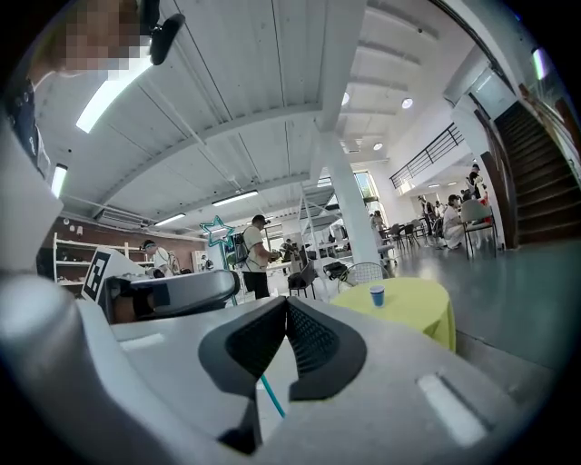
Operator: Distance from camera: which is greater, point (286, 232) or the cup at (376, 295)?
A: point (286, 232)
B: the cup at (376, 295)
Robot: A: point (286, 232)
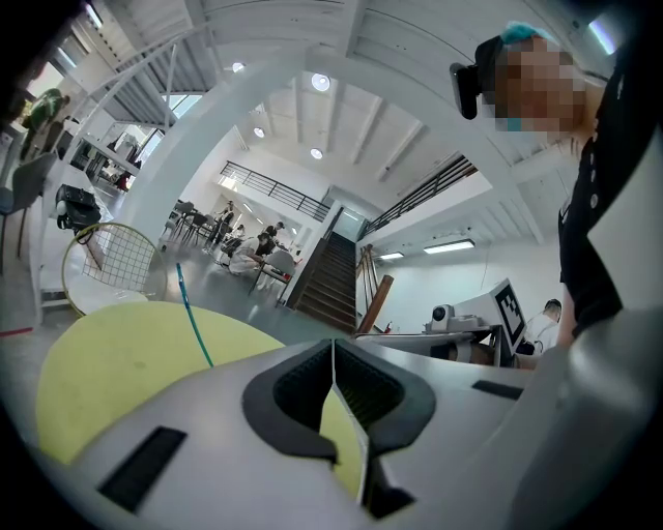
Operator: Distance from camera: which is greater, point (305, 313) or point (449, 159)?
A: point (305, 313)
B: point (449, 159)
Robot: B: point (449, 159)
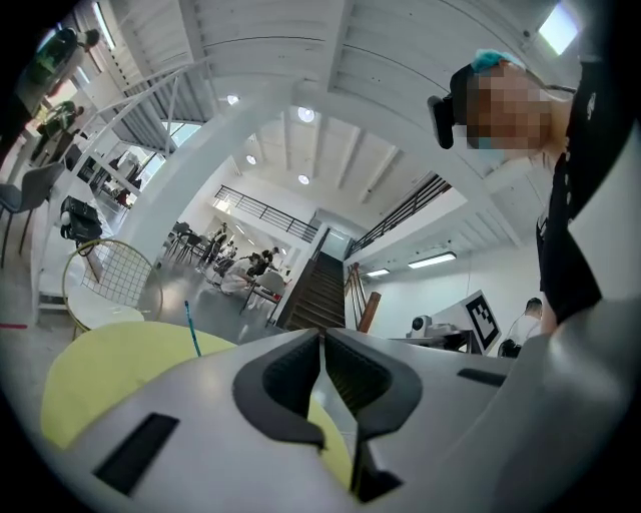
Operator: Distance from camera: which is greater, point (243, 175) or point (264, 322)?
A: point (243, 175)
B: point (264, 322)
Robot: A: point (243, 175)
